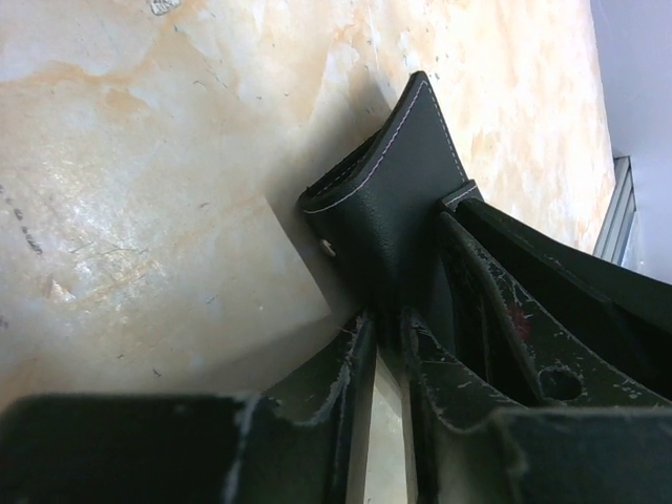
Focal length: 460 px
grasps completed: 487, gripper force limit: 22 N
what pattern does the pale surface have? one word Marbled
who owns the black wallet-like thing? Can't tell from the photo.
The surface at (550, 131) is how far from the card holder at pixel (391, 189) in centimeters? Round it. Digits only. 23
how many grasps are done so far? 487 grasps have been completed.
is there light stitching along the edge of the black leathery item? Yes, a light line of stitching runs along its edge.
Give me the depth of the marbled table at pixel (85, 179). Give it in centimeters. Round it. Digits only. 9
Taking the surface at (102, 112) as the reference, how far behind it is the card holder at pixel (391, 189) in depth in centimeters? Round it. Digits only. 4
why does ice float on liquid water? Ice floats because it is less dense than liquid water.
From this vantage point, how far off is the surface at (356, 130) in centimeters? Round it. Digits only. 15
